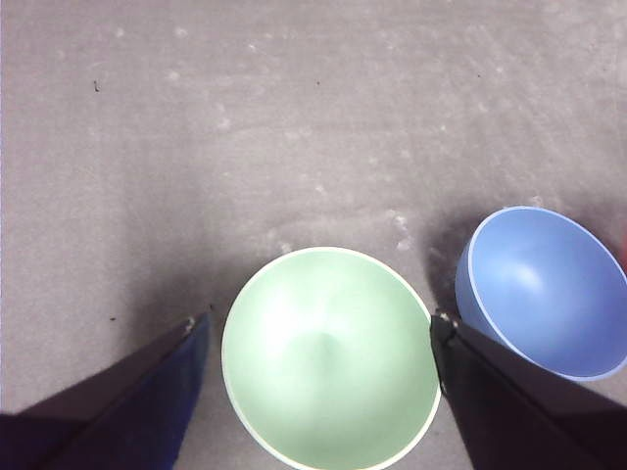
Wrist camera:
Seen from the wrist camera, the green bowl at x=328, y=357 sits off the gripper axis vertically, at 14.7 centimeters down.
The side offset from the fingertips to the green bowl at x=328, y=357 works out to 0.6 centimeters right.
